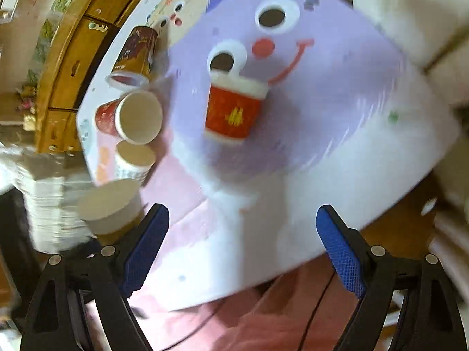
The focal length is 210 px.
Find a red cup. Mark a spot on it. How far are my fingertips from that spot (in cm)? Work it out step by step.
Where the fingertips would meet: pixel (242, 211), depth ≈ 12.9 cm
Red cup: pixel (236, 97), depth ≈ 21.3 cm
Ahead = object depth - fingertip depth = 21.3 - 12.9 = 8.4 cm
Right of the fingertips ≈ -0.6 cm
Down from the fingertips ≈ -9.4 cm
Straight-line distance = sqrt(ahead^2 + right^2 + down^2) = sqrt(8.4^2 + (-0.6)^2 + (-9.4)^2) = 12.6 cm
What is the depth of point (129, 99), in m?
0.28
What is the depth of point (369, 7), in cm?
18.7
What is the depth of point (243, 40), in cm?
27.4
